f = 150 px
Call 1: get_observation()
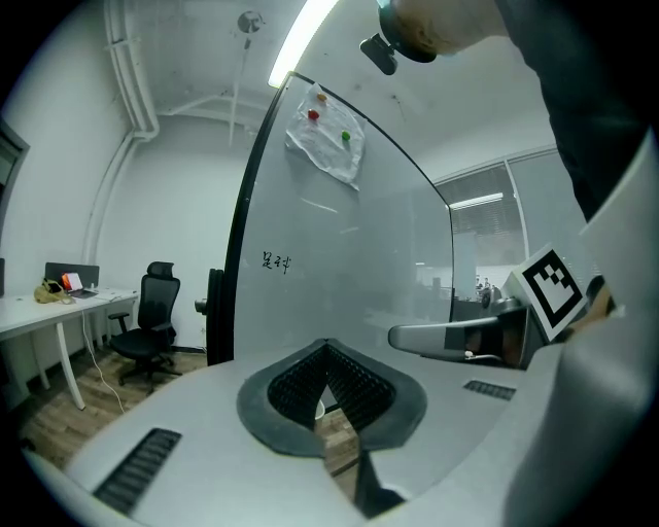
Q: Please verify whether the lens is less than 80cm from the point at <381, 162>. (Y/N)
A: Y.
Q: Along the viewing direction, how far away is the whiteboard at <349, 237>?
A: 34.4cm.
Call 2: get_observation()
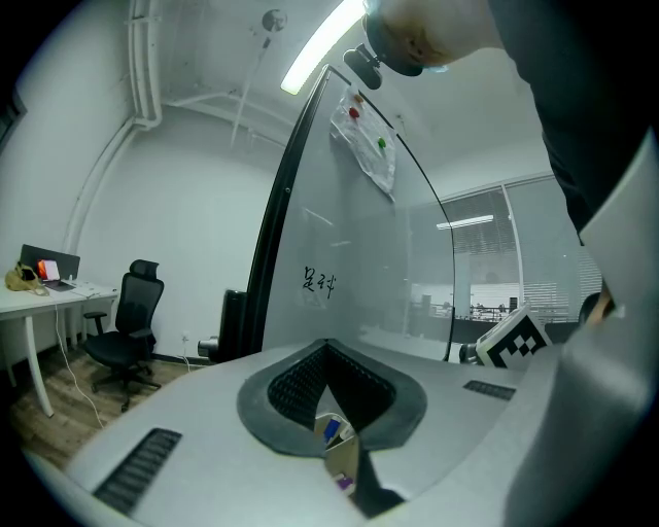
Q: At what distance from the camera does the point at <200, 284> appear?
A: 147.6cm.
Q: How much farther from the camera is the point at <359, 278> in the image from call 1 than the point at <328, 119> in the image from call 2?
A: 14.9cm.
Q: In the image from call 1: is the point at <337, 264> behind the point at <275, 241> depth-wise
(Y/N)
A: Y.
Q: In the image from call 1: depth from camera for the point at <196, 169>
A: 154.4cm.
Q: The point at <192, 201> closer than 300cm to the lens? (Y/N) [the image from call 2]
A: Y.
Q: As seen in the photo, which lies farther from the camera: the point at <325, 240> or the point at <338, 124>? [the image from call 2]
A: The point at <338, 124>.
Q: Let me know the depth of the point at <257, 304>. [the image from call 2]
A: 13.1cm.
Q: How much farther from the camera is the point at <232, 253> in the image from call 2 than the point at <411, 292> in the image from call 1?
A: 122.1cm.
